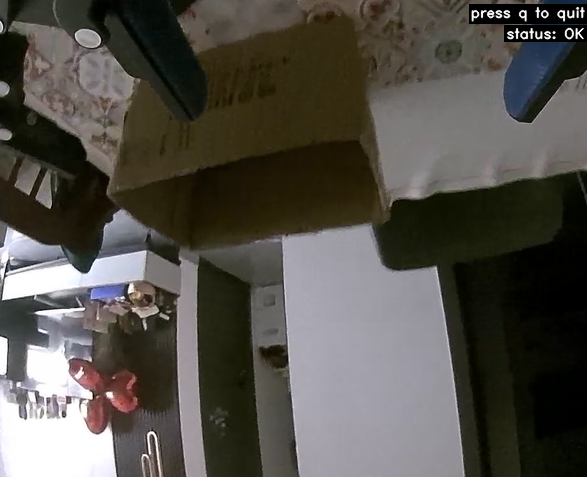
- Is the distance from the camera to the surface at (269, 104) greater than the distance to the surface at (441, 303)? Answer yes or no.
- no
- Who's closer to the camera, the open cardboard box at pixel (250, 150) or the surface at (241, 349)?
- the open cardboard box at pixel (250, 150)
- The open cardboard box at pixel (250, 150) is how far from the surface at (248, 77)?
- roughly 8.2 cm
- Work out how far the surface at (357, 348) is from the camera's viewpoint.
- roughly 136.2 cm
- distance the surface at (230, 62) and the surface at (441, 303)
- roughly 120.2 cm
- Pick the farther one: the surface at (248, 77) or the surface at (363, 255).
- the surface at (363, 255)
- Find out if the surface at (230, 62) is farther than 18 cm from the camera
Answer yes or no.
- yes
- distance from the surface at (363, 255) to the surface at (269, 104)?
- roughly 123.3 cm
